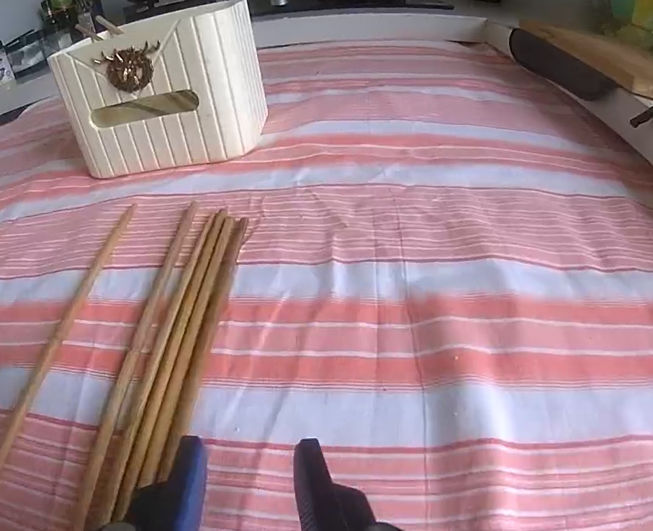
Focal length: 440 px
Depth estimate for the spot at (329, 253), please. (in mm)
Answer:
247 mm
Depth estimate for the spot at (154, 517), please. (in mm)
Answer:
75 mm
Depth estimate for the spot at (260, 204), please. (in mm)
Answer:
292 mm
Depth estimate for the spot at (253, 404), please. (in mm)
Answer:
173 mm
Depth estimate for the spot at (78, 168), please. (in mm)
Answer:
383 mm
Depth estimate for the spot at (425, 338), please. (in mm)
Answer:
196 mm
